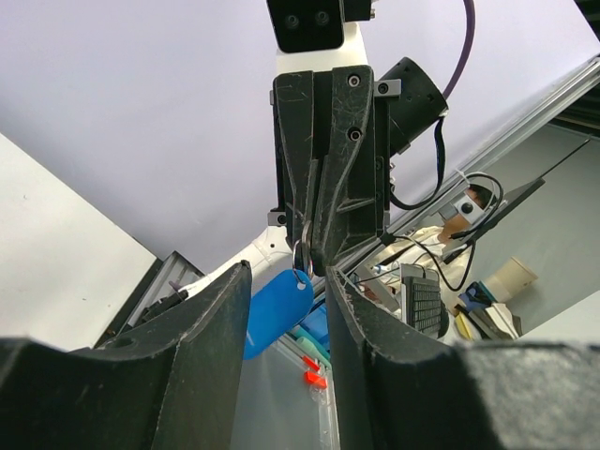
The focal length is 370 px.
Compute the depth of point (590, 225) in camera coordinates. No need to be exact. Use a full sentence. Measured from the camera, point (590, 225) is 2.80 m away.
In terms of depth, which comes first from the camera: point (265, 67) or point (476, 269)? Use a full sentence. When point (265, 67) and point (476, 269) are compared by distance to the camera, the closer is point (265, 67).
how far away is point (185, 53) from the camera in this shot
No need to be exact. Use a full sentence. Point (185, 53) is at a depth of 0.68 m.
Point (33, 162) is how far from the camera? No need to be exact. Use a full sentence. The distance between the camera and point (33, 162) comes out to 0.70 m.
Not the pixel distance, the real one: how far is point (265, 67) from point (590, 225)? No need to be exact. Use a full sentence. The actual distance between point (265, 67) and point (590, 225) is close to 3.13 m.
